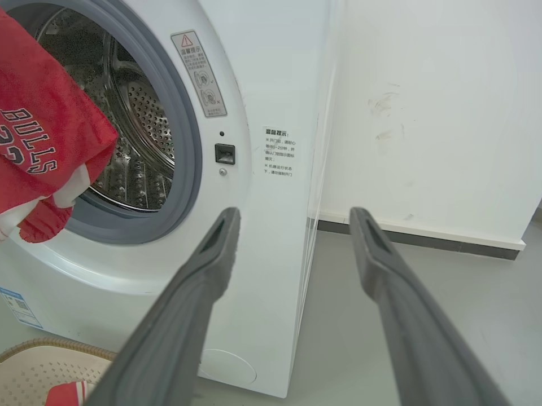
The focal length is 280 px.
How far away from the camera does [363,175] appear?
89.7cm

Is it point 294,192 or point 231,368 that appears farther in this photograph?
point 231,368

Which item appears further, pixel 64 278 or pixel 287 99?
pixel 64 278

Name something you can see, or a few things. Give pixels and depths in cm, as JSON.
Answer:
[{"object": "white wall", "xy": [438, 112], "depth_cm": 74.8}]

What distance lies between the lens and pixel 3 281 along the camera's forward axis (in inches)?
21.75

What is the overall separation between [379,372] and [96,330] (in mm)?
582

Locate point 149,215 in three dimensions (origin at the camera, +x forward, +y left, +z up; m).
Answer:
(0.466, 0.197, -0.019)

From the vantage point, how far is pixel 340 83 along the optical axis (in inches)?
31.14

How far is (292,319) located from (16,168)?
1.153 ft

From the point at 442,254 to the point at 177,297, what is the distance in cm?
105.3

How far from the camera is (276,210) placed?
12.21 inches

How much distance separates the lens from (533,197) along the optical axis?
769 mm

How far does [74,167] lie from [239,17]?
0.714ft

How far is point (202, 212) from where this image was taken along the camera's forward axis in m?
0.365

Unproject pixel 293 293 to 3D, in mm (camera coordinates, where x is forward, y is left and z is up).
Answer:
(368, -30, -120)

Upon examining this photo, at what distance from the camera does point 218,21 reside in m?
0.234

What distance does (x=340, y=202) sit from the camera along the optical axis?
964 millimetres

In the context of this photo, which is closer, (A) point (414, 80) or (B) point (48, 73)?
(B) point (48, 73)
